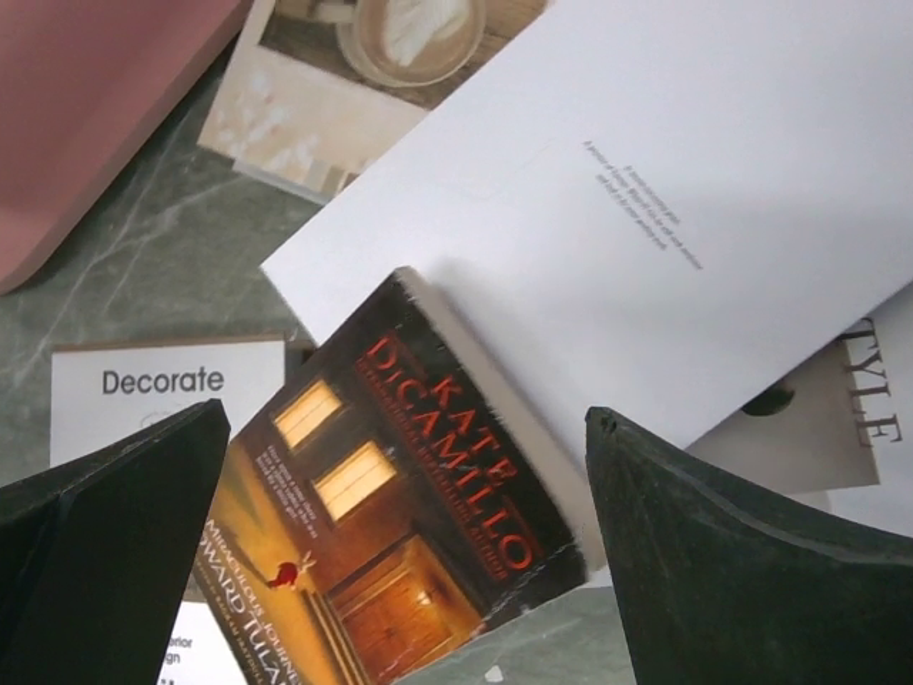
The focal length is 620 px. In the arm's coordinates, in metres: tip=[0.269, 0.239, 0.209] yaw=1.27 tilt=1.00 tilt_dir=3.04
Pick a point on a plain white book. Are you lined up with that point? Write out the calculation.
Plain white book: pixel (704, 167)
Where the gripper would land, going straight down: (471, 412)
Gap right in the picture ~ 0.086 m
Gap up in the picture ~ 0.095 m
Picture right, in the arm's axes = (cos(yaw), sin(yaw)) = (cos(1.27), sin(1.27)) = (0.296, 0.955)
Picture up, in the arm's axes = (-sin(yaw), cos(yaw)) = (-0.955, 0.296)
Move = gap right * picture right + gap up * picture up = 0.086 * (0.296, 0.955) + 0.095 * (-0.955, 0.296) = (-0.065, 0.110) m
Goal = tip + move = (0.269, 0.239) + (-0.065, 0.110) = (0.204, 0.349) m
Length of the move = sqrt((-0.065)**2 + 0.110**2) = 0.128 m
Lined up (within 0.02 m)? 0.128 >= 0.02, so no
